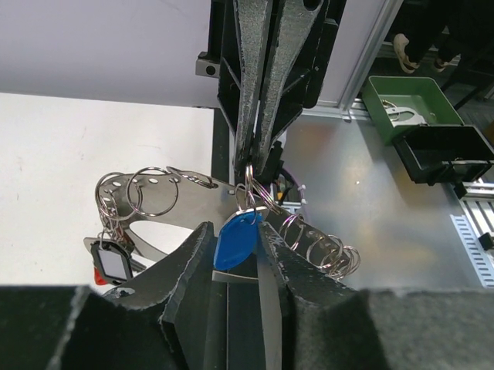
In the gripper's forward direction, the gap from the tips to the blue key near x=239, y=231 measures 0.006m.
